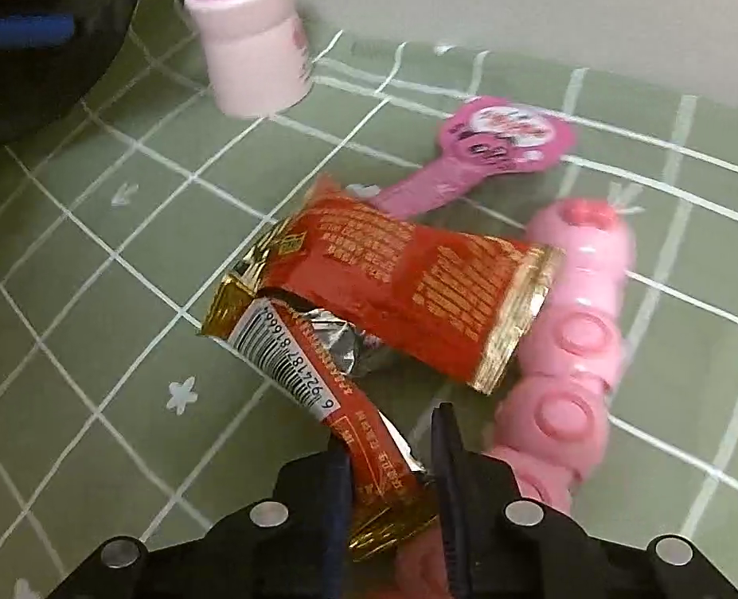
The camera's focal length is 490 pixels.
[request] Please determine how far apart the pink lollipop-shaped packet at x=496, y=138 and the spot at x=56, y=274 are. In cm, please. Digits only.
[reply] 19.1
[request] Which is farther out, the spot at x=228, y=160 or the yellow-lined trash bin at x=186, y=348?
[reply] yellow-lined trash bin not visible
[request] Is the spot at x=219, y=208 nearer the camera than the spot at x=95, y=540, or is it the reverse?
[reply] spot at x=95, y=540
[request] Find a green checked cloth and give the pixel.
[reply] x=34, y=401
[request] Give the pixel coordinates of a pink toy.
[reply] x=575, y=337
